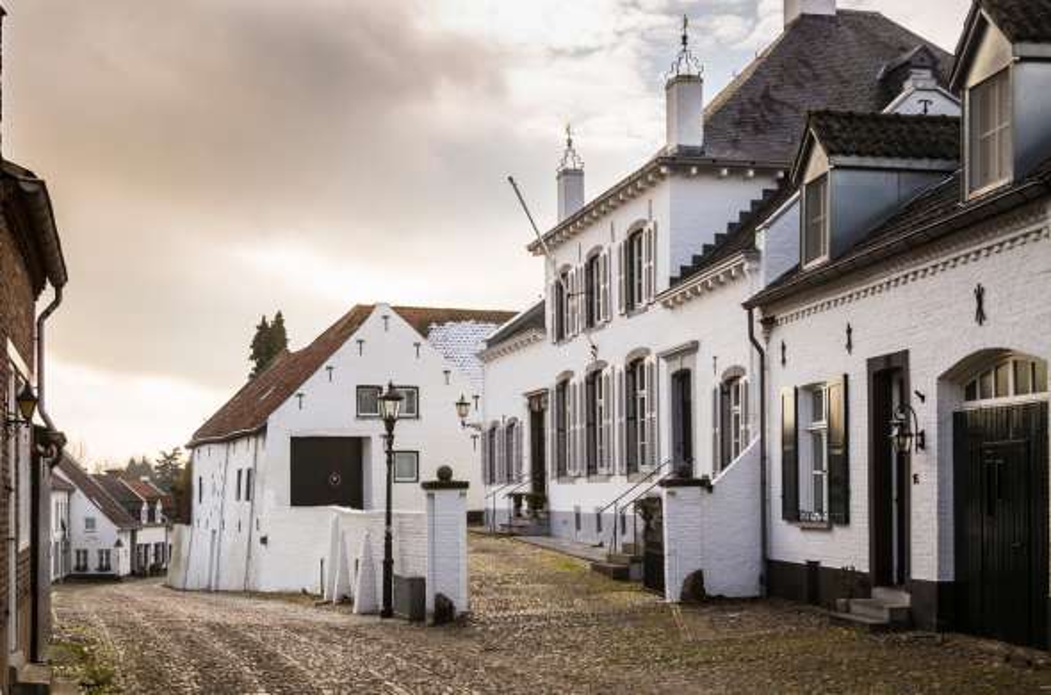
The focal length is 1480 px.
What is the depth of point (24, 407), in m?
13.680
